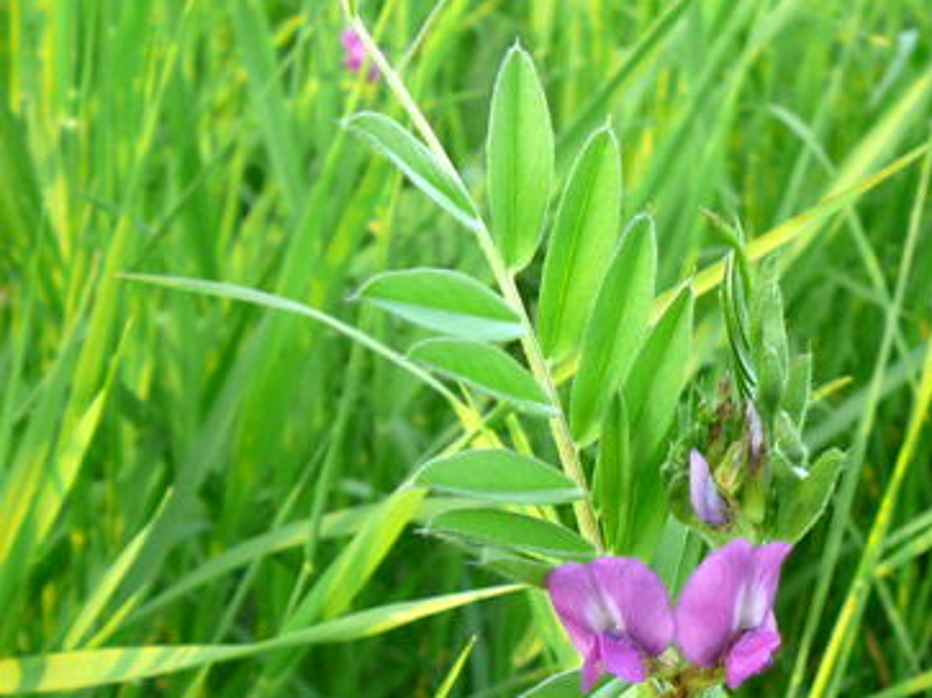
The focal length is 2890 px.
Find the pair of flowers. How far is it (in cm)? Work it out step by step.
Location: (668, 629)
Edge pixels: (560, 619), (774, 609)
Span in pixels = sqrt((774 - 560)**2 + (619 - 609)**2) = 214 px
Physical span ~ 1.9 cm
Distance = focal length * physical span / span in pixels = 2890 * 1.9 / 214 = 25.7 cm
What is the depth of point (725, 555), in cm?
25.8
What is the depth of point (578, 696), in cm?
27.6
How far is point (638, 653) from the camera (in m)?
0.265
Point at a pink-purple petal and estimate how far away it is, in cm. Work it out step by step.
Location: (733, 606)
Edge pixels: (712, 665), (753, 547)
Span in pixels = sqrt((753 - 712)**2 + (665 - 547)**2) = 125 px
Physical span ~ 1.1 cm
Distance = focal length * physical span / span in pixels = 2890 * 1.1 / 125 = 25.4 cm
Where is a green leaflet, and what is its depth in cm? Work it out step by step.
Location: (655, 414)
Edge pixels: (635, 550), (686, 286)
Span in pixels = sqrt((686 - 635)**2 + (550 - 286)**2) = 269 px
Physical span ~ 2.6 cm
Distance = focal length * physical span / span in pixels = 2890 * 2.6 / 269 = 27.9 cm
